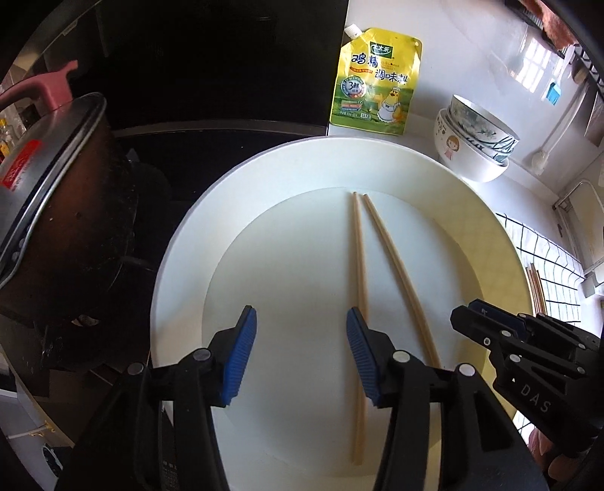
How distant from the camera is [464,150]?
0.229 metres

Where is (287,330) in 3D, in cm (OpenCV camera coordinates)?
(-1.0, 5.6, 16.2)

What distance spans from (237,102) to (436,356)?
383 mm

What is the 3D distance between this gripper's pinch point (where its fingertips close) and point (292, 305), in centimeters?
4.1

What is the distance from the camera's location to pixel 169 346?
0.108 meters

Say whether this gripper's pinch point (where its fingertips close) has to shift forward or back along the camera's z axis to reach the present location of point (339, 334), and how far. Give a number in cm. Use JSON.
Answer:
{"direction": "forward", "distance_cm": 3.2}

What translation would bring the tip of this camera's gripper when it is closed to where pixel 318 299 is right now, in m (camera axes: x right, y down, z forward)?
(0.013, 0.000, 0.043)

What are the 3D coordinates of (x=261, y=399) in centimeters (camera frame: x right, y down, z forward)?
(-2.8, 10.3, 13.8)

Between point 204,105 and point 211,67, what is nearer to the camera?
point 211,67

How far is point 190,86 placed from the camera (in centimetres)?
24.1

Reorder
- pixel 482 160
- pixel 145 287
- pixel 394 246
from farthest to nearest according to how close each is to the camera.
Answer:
pixel 482 160, pixel 394 246, pixel 145 287

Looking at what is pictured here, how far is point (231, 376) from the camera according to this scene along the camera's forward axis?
0.073 meters

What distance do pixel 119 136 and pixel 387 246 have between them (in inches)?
19.57

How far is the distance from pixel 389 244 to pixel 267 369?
14.6 centimetres

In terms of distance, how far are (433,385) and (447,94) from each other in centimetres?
41.2

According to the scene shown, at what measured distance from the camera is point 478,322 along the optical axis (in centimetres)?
11.3

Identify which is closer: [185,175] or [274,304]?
[274,304]

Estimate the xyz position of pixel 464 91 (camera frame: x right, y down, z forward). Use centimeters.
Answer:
(27.1, -26.9, 23.9)

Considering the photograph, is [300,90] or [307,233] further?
[300,90]

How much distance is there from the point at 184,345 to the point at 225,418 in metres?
0.061

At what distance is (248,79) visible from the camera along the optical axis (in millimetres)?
236

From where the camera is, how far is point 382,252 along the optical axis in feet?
0.642

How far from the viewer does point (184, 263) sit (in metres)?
0.134

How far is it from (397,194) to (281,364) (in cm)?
19.2

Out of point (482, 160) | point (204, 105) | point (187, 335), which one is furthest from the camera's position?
point (204, 105)

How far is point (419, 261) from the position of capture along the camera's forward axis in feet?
0.639

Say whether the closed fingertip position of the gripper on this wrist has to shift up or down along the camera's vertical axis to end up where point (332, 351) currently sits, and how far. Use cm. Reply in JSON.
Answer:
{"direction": "down", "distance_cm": 3.6}
